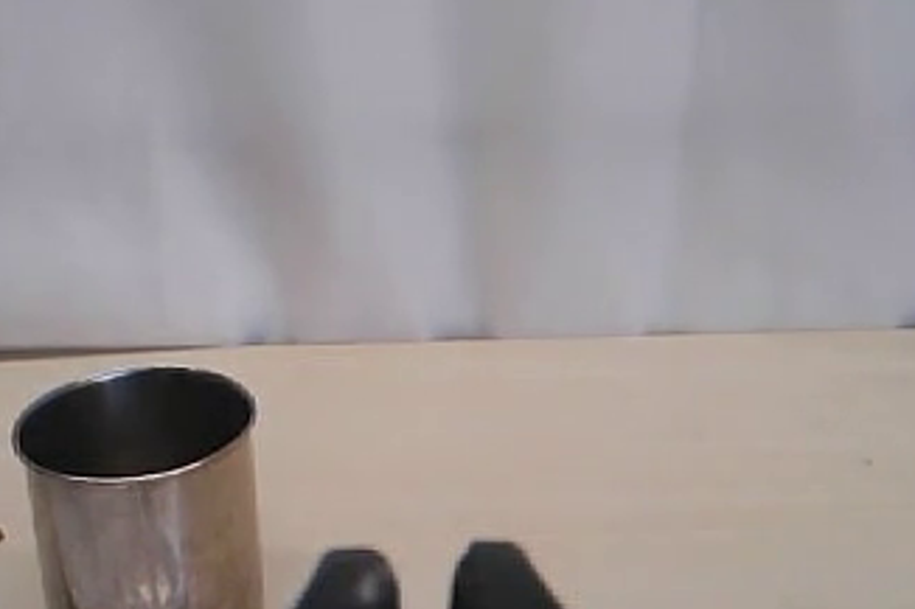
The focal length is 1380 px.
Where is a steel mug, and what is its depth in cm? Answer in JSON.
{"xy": [164, 486], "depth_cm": 45.0}
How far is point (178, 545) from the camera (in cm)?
46.1
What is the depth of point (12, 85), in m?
0.675
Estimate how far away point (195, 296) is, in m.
0.723
